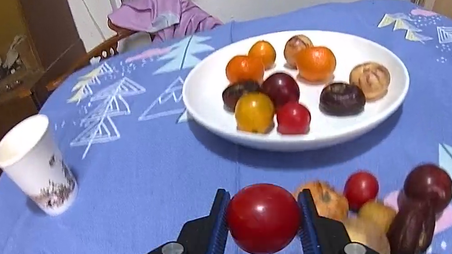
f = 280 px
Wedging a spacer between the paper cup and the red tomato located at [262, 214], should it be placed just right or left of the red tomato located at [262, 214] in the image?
left
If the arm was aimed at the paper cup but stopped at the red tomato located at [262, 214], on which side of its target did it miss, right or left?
right
